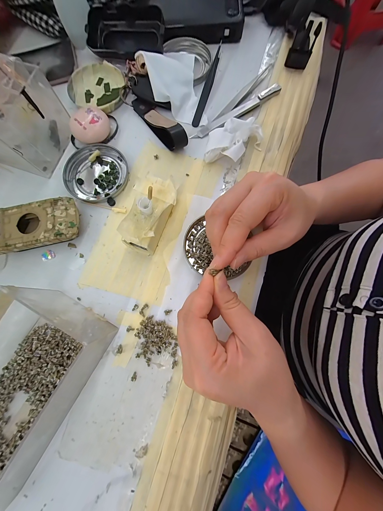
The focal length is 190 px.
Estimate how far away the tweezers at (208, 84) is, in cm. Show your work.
Opposite edges: (221, 42), (194, 127)
True span across the view ≈ 12.5 cm
Span in the image = √((221 − 194)² + (127 − 42)²) = 89 px
Depth = focal length × true span ÷ span in the image = 190 × 12.5 ÷ 89 = 26.7 cm
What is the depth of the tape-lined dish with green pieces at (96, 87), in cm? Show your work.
Opposite edges: (67, 86), (124, 85)
True span across the view ≈ 8.1 cm
Span in the image = √((124 − 67)² + (86 − 85)²) = 57 px
Depth = focal length × true span ÷ span in the image = 190 × 8.1 ÷ 57 = 27.0 cm
